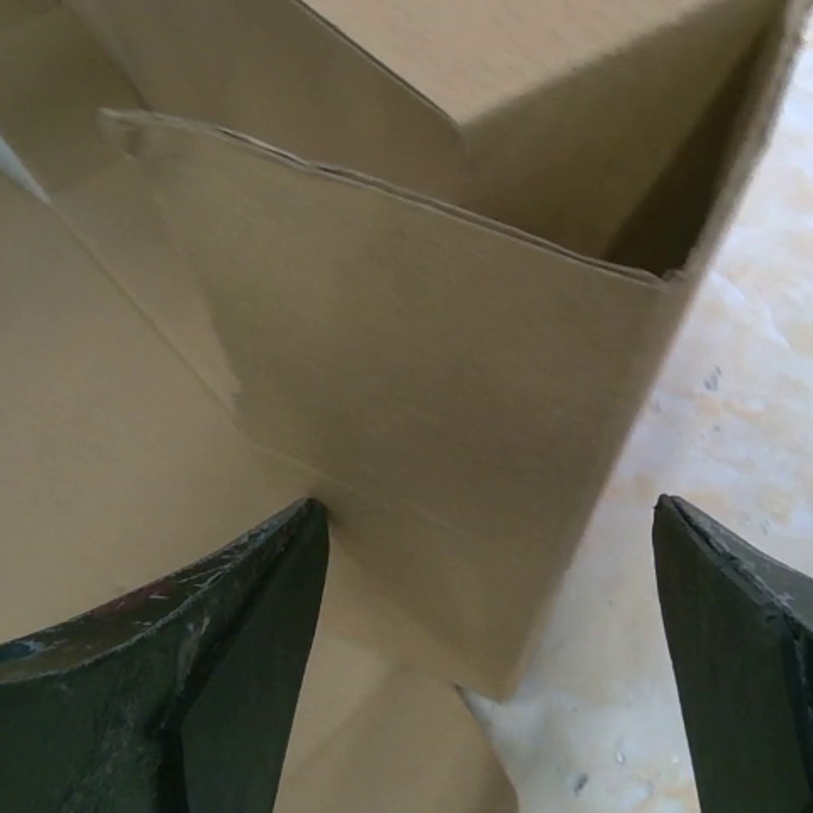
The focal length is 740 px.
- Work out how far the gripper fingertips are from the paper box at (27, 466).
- 19.6 cm, roughly.
